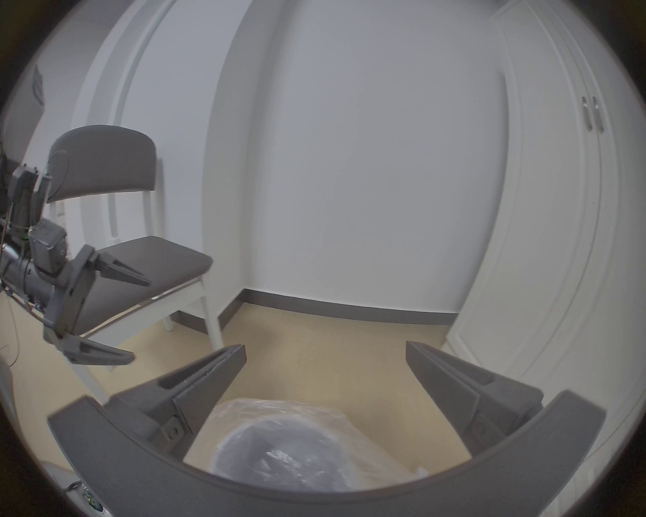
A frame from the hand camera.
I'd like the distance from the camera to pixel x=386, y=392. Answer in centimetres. 52.0cm.
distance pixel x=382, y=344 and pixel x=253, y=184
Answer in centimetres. 94.6cm.
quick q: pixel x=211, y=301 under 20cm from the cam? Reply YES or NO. NO.
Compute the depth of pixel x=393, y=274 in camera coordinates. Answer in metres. 0.816m.
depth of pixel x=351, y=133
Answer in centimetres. 61.1cm.
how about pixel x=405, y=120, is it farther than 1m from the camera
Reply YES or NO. NO.
